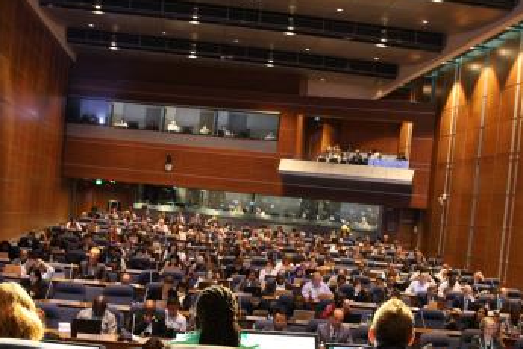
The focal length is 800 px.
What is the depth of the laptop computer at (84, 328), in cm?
798.4
